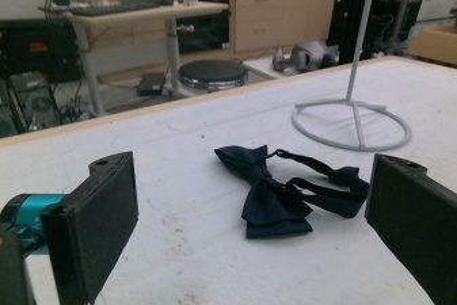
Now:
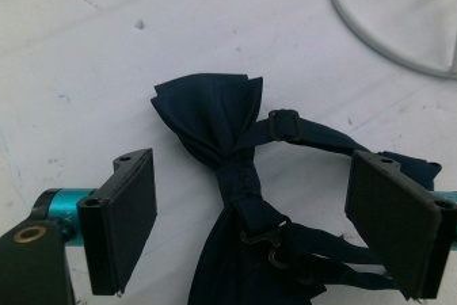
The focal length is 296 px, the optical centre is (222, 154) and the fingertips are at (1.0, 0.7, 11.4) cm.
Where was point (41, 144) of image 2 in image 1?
[153, 174]
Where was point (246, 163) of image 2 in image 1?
[263, 165]
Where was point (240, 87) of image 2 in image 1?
[256, 147]
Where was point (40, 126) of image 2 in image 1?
[153, 168]
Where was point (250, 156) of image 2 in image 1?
[264, 162]
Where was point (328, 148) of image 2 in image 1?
[309, 164]
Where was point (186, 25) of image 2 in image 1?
[226, 136]
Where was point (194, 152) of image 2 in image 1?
[237, 169]
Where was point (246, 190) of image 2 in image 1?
[265, 174]
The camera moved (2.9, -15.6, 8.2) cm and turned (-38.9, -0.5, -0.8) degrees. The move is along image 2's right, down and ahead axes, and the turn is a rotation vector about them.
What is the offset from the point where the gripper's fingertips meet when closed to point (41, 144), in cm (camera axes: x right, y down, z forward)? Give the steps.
In image 1: (153, 174)
Lens distortion: small
Corrected for the turn = (153, 174) rotated by (38.9, 0.5, 0.8) degrees = (142, -55)
Shift in y = -55 − 144 = -199 px
Pixels from centre = -55 − 154 = -209 px
Depth = (focal length × move down − pixels from centre × move ahead) ÷ shift = (296 × (-15.6) − (-209) × 8.2) ÷ (-199) = (-4617.6 − (-1713.8)) ÷ (-199) = -2903.8 ÷ (-199) = 14.6 cm
Right of the camera = (x − centre x) × depth ÷ focal length = (41 − 222) × 14.6 ÷ 296 = -8.9 cm
Down from the camera = (y − centre y) × depth ÷ focal length = (144 − 154) × 14.6 ÷ 296 = -0.5 cm
Offset = (right, down, depth) − fingertips = (-8.9, -0.5, 14.6) − (1.0, 0.7, 11.4) = (-9.9, -1.2, 3.2) cm
Between the fingers? no
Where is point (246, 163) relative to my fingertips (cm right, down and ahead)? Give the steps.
In image 1: (263, 165)
Lens distortion: small
Corrected for the turn = (263, 165) rotated by (38.9, 0.5, 0.8) degrees = (278, -67)
Shift in y = -67 − 163 = -230 px
Pixels from centre = -67 − 154 = -221 px
Depth = (focal length × move down − pixels from centre × move ahead) ÷ shift = (296 × (-15.6) − (-221) × 8.2) ÷ (-230) = (-4617.6 − (-1812.2)) ÷ (-230) = -2805.4 ÷ (-230) = 12.2 cm
Right of the camera = (x − centre x) × depth ÷ focal length = (246 − 222) × 12.2 ÷ 296 = 1.0 cm
Down from the camera = (y − centre y) × depth ÷ focal length = (163 − 154) × 12.2 ÷ 296 = 0.4 cm
Offset = (right, down, depth) − fingertips = (1.0, 0.4, 12.2) − (1.0, 0.7, 11.4) = (0.0, -0.3, 0.8) cm
Between the fingers? maybe
